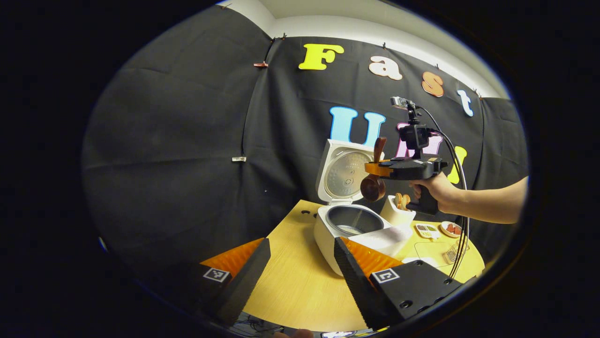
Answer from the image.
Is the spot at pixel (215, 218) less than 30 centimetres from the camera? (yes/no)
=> no
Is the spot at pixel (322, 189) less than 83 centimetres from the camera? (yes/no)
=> yes
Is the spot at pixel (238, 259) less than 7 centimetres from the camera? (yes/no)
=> no
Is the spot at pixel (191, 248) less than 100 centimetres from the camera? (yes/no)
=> yes
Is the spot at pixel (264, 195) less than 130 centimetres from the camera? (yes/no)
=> yes
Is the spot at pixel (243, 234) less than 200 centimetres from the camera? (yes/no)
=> yes
